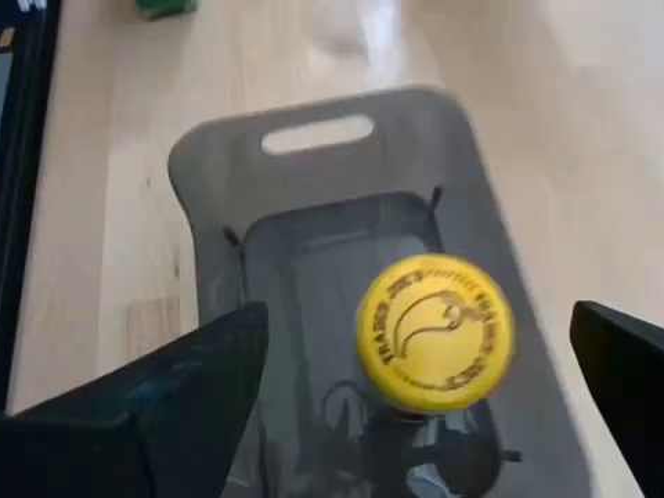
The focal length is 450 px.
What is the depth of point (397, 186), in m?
0.28
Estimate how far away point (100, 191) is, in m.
0.29
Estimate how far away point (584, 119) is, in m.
0.30
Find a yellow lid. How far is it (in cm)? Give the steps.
Pixel: (436, 340)
Edge pixels: (435, 255), (435, 410)
Apparent span = 410 - 255 = 155 px
Actual span ≈ 4.7 cm
Distance from the camera = focal length · actual span / apparent span = 450 · 4.7 / 155 = 13.6 cm
